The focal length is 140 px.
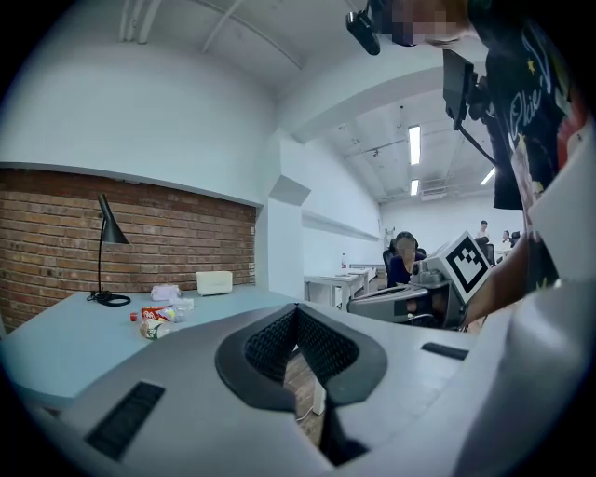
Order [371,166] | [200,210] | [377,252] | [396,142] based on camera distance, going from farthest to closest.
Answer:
[377,252] > [371,166] > [396,142] > [200,210]

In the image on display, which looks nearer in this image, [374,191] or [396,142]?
[396,142]

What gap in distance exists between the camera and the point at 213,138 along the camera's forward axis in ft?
2.714

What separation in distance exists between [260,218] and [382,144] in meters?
2.862

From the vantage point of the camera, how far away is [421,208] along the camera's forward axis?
4035mm

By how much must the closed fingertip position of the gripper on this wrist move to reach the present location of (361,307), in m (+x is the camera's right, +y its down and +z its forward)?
(0.072, 0.035, 0.040)

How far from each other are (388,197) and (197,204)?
569.9 cm

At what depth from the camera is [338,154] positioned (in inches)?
103.47

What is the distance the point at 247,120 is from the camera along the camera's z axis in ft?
3.456

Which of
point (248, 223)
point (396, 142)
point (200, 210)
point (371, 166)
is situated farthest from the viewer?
point (371, 166)

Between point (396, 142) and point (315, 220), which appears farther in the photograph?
point (396, 142)

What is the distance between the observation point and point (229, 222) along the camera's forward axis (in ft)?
3.383

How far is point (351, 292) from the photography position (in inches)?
102.89

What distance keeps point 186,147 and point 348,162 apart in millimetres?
3178

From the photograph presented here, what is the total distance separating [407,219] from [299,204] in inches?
200.30

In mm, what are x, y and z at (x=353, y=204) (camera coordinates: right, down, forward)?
(1205, -640, 2794)

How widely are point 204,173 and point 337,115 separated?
1.140 m

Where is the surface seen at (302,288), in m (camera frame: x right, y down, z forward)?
(0.058, 0.501, 1.263)

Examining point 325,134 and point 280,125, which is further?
point 325,134

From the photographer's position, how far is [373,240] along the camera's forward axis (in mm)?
4389

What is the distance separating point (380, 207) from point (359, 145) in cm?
351.4

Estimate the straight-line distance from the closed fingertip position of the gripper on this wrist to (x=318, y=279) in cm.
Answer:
133.5

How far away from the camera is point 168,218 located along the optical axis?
0.705 metres

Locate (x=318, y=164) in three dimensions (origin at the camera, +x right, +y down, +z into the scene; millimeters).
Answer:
(343, -1054, 1956)

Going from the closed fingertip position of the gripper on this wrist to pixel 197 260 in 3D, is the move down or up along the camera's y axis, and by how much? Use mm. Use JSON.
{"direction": "down", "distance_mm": 119}

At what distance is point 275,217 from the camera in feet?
3.725

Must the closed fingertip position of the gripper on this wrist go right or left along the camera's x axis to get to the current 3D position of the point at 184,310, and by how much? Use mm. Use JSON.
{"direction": "left", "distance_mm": 457}
